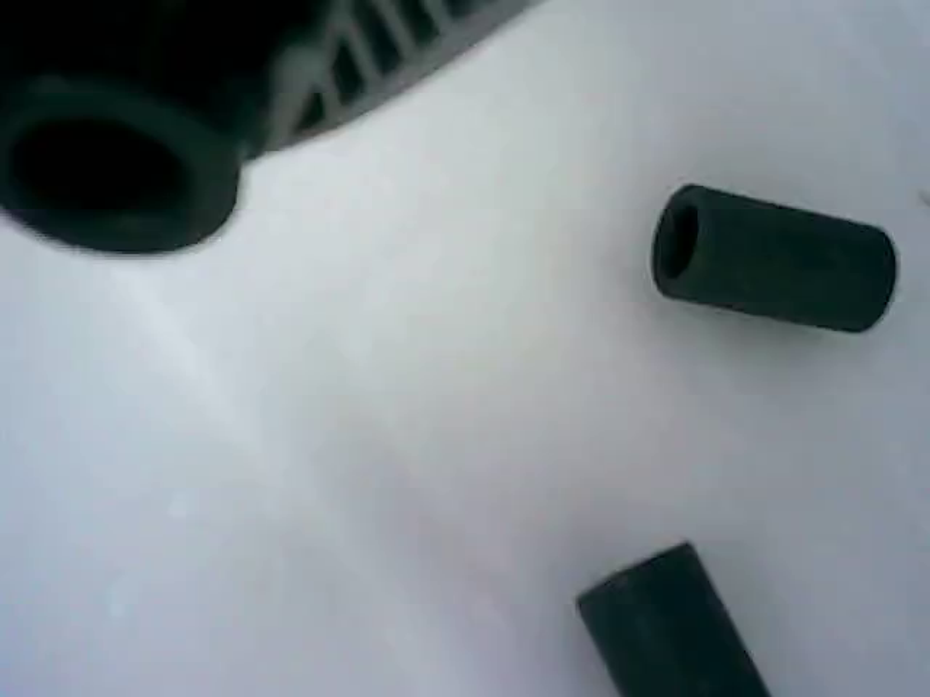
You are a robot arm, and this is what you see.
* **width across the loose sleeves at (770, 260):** 0.02 metres
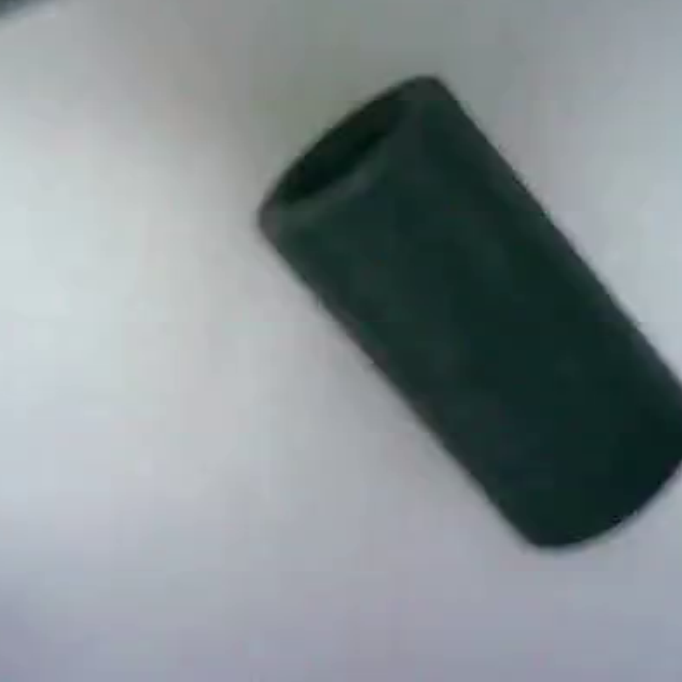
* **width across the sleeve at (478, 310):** 0.02 metres
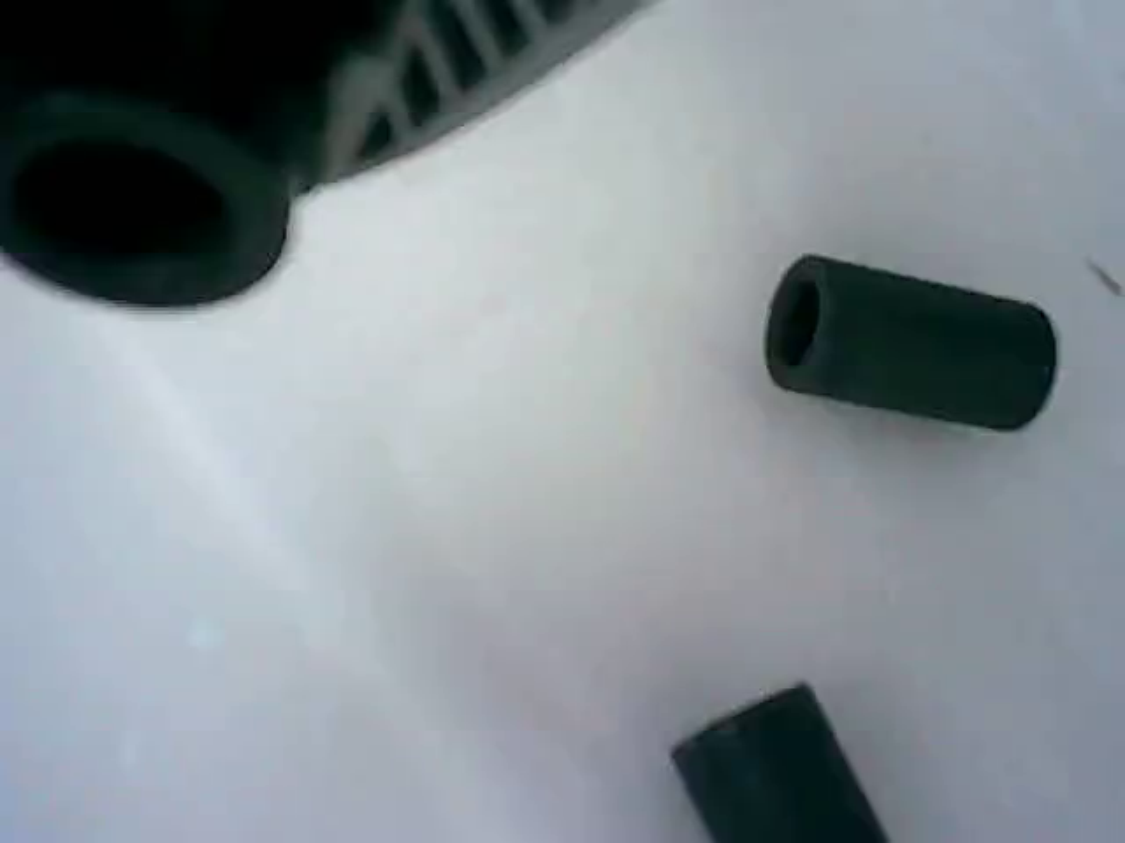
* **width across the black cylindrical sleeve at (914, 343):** 0.02 metres
